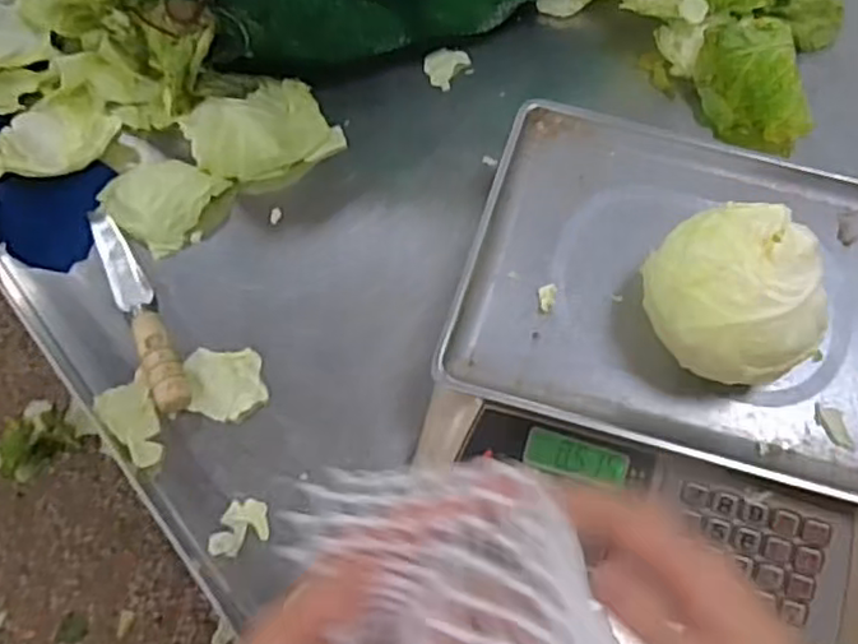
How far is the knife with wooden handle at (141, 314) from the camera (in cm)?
62.3
